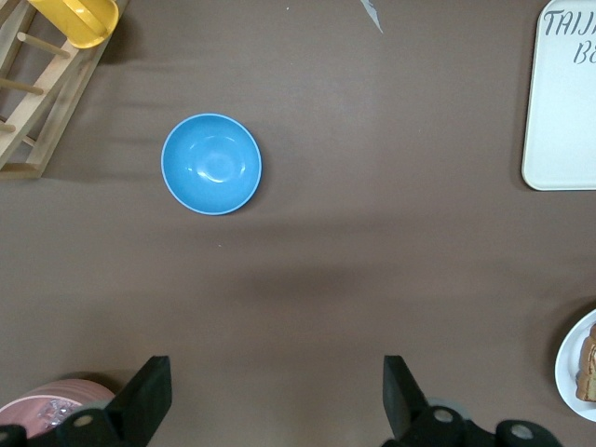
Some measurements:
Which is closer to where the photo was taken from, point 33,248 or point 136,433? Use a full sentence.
From the camera's viewpoint, the closer of point 33,248 and point 136,433 is point 136,433.
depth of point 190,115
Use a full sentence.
The estimated depth of point 190,115 from the camera is 0.515 m.
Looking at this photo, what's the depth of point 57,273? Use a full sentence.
The camera is separated from point 57,273 by 0.562 m.
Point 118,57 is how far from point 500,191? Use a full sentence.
The segment joining point 500,191 and point 118,57 has a length of 0.587 m.
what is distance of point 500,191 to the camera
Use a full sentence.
The camera depth at point 500,191 is 0.542 m.
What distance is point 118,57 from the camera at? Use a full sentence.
The camera is separated from point 118,57 by 0.499 m.
